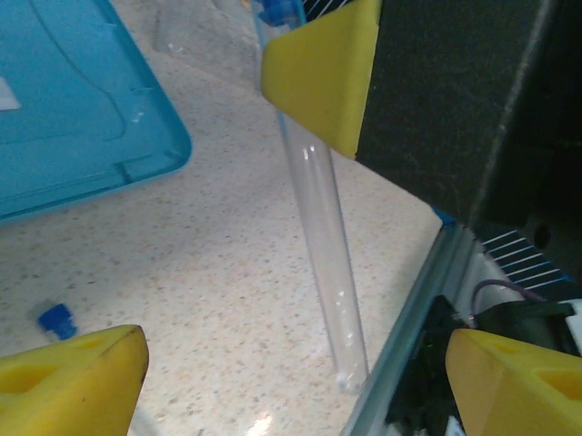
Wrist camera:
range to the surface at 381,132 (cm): 7.9
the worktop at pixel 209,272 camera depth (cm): 29.4
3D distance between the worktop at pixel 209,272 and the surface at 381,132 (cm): 24.1
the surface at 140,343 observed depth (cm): 9.1
